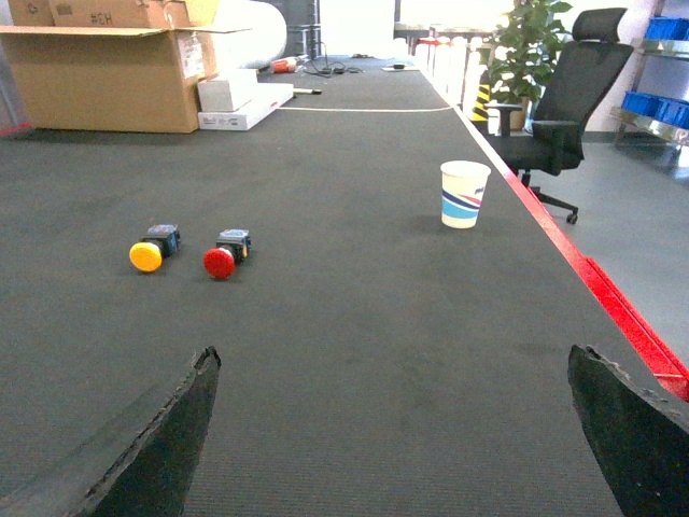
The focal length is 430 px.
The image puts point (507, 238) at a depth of 65 cm.
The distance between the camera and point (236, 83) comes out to 121 cm.
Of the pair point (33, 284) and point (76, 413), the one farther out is point (33, 284).
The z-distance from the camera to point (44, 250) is 61 cm.
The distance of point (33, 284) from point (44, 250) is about 10 cm.
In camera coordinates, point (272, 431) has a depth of 35 cm.
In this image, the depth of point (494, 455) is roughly 33 cm.
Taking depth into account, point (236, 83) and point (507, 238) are 92 cm apart.
